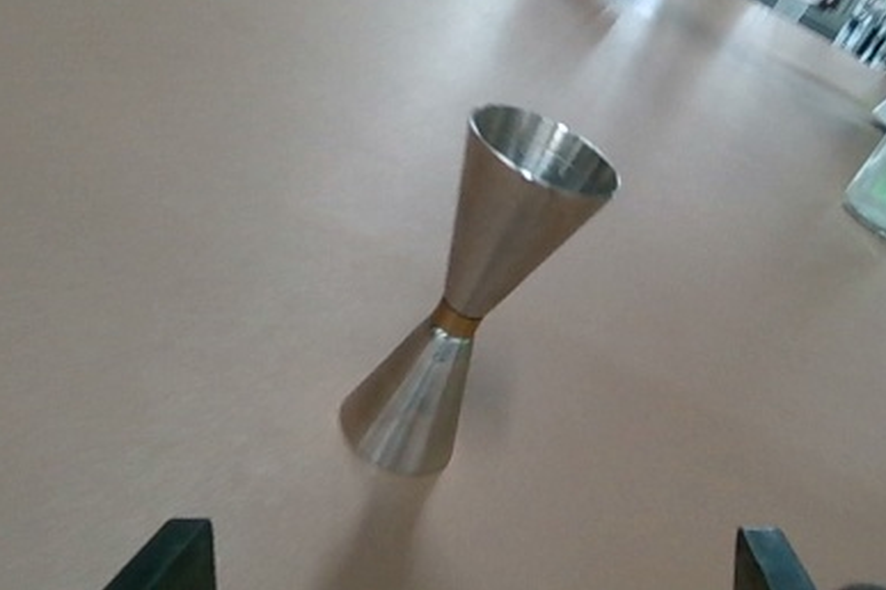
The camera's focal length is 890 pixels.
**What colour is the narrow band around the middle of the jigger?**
Copper or golden brown.

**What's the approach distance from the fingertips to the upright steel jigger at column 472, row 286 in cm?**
10.7

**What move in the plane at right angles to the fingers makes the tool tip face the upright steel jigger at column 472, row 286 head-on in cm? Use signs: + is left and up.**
(+0.7, +3.8)

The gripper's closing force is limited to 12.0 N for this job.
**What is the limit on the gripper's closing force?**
The closing force is limited to 12.0 N.

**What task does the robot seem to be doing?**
It seems to be lining up its gripper to pick up the hourglass-shaped metal cup.

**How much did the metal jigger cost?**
Can't tell from the photo.

